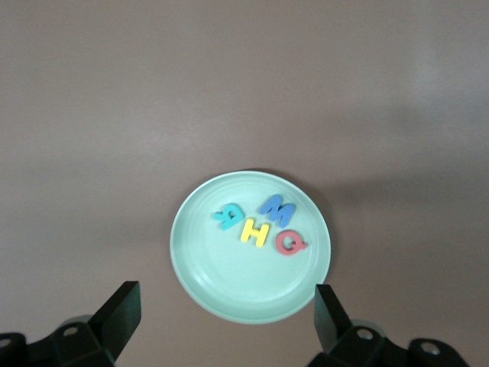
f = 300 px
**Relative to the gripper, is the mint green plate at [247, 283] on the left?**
No

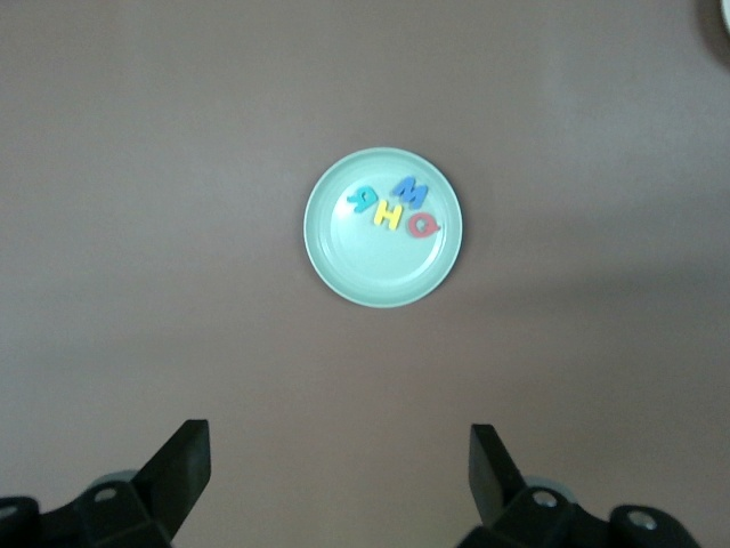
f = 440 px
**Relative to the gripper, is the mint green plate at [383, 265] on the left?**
No

